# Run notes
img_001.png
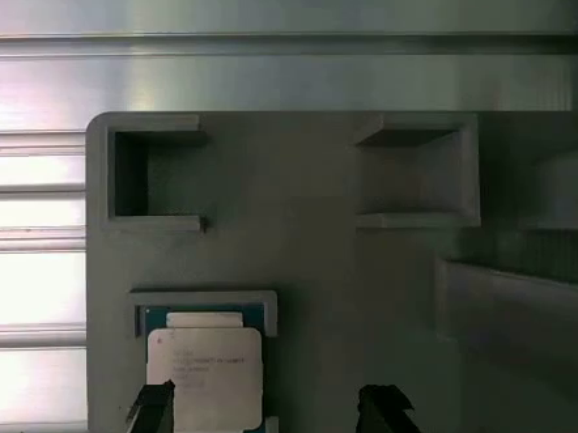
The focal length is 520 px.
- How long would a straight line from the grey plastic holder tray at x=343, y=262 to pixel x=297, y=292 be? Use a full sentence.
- Measured in 3D, the distance from the grey plastic holder tray at x=343, y=262 to pixel x=297, y=292 is 2.2 centimeters.
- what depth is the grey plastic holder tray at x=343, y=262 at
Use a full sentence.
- The camera is separated from the grey plastic holder tray at x=343, y=262 by 21.2 centimeters.
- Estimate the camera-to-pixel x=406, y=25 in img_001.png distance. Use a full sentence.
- From the lens, pixel x=406, y=25 in img_001.png is about 22.0 centimeters away.
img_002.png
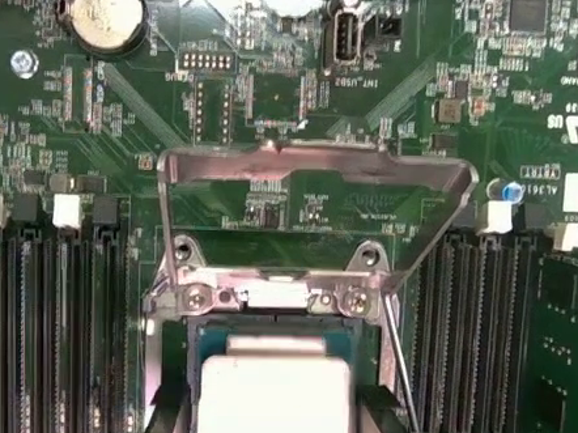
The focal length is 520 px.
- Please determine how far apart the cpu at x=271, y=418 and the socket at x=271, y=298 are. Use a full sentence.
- The actual distance between the cpu at x=271, y=418 and the socket at x=271, y=298 is close to 3.3 centimeters.
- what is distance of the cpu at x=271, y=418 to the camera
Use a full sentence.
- Seen from the camera, the cpu at x=271, y=418 lies at a depth of 14.4 centimeters.
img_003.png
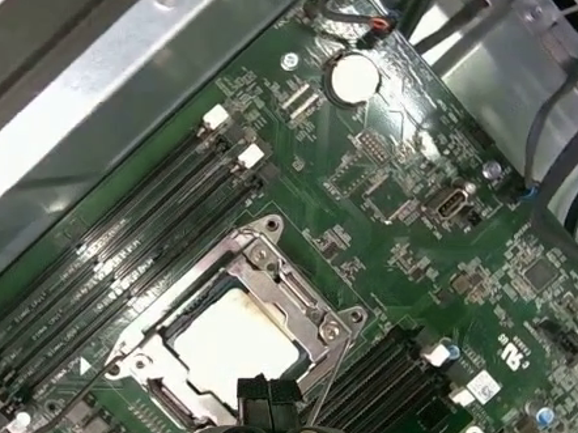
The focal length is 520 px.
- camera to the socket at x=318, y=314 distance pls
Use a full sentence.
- The depth of the socket at x=318, y=314 is 23.4 centimeters.
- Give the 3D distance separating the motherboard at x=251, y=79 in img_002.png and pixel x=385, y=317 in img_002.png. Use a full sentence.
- The straight-line distance between the motherboard at x=251, y=79 in img_002.png and pixel x=385, y=317 in img_002.png is 8.3 centimeters.
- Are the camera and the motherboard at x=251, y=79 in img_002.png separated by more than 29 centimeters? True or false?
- false
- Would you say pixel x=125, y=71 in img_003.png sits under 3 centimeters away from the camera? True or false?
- false
